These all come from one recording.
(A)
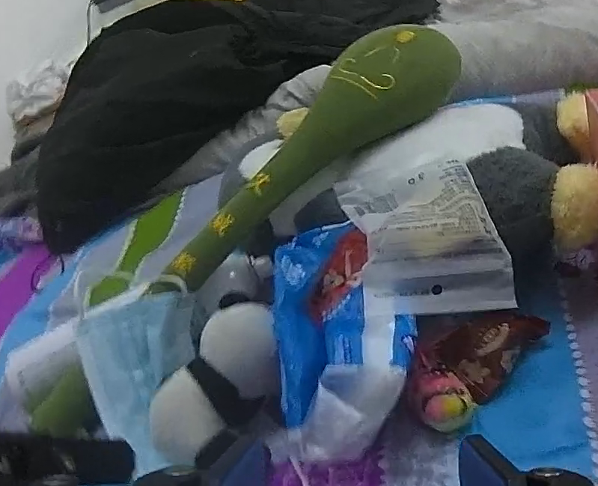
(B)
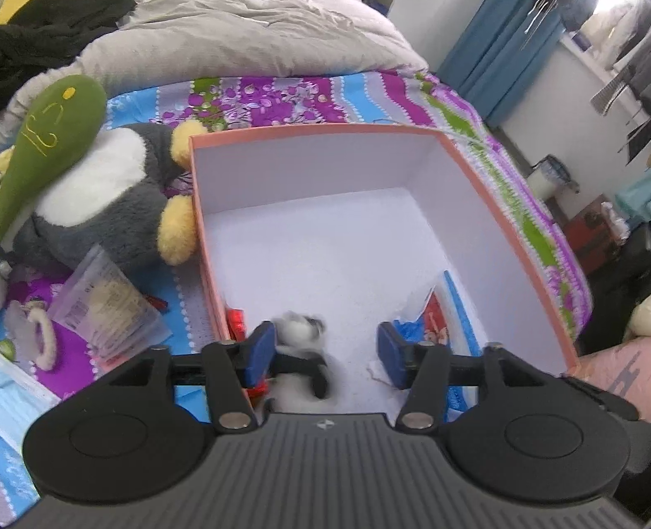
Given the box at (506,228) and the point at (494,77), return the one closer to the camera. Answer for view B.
the box at (506,228)

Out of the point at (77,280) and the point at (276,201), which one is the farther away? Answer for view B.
the point at (276,201)

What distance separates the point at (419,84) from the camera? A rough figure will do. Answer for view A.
37cm

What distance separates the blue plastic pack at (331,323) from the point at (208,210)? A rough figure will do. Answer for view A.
33cm

